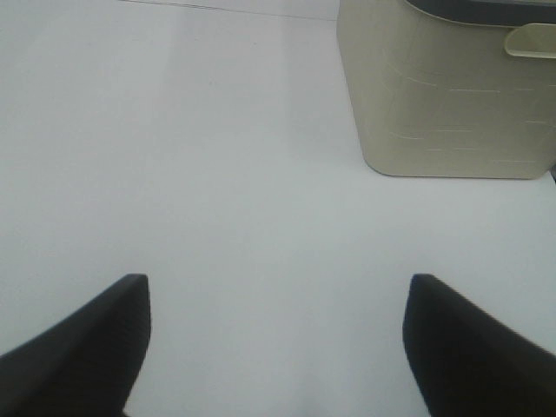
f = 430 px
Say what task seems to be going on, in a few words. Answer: Unclear, perhaps approaching a container
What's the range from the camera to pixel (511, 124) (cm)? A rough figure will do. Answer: 40 centimetres
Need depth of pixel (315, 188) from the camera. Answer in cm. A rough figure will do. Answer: 44 centimetres
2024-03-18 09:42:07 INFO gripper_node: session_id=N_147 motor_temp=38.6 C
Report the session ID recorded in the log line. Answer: The session ID is N_147.
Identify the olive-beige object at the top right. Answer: It looks like a smooth bin or box with a dark upper part, but its exact type is unclear.
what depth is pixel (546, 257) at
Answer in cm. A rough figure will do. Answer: 40 centimetres
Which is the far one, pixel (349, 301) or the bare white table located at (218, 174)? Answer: the bare white table located at (218, 174)
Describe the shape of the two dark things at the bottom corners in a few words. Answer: Angled, tapering, with rounded tips
